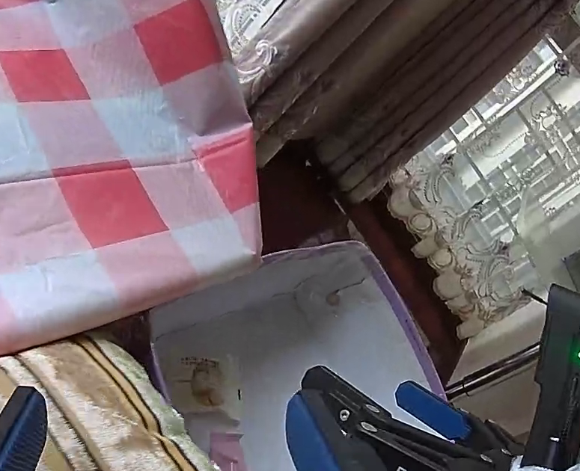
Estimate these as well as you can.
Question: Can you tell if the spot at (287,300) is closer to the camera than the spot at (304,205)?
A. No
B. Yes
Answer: B.

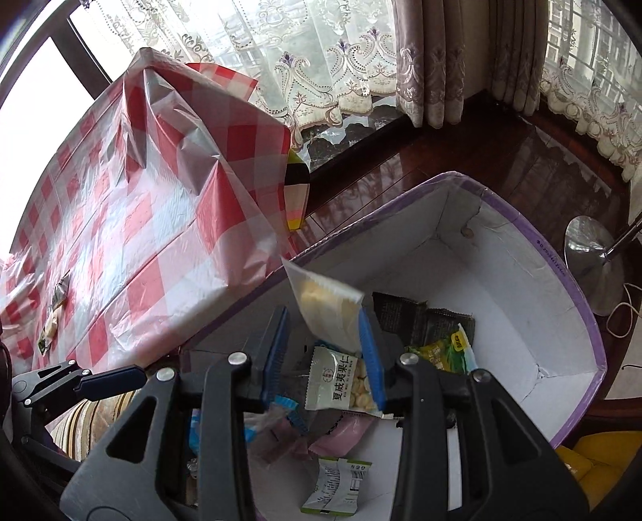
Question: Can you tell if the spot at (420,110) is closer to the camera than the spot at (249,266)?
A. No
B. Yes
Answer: A.

